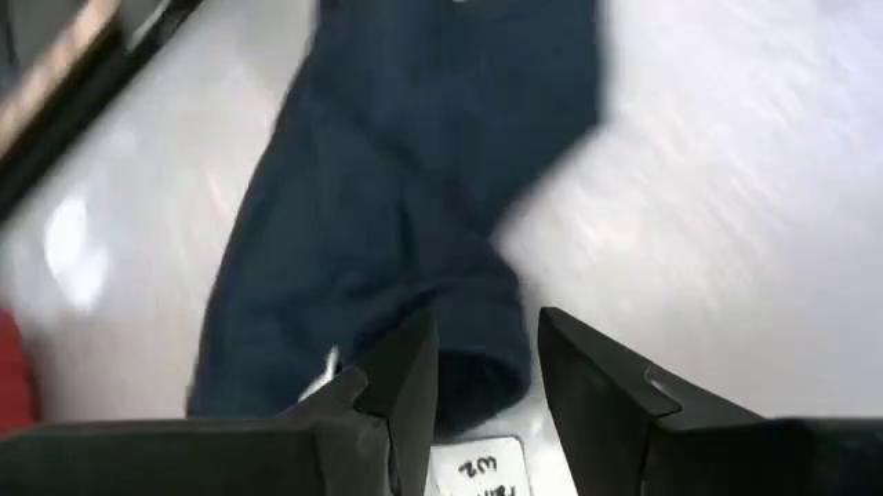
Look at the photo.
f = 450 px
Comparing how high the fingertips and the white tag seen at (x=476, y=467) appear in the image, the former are higher.
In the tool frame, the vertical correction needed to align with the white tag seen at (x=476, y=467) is 11 centimeters down.
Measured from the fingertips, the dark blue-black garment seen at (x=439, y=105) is 16 centimeters away.
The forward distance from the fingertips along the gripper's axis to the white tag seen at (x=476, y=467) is 6 centimeters.
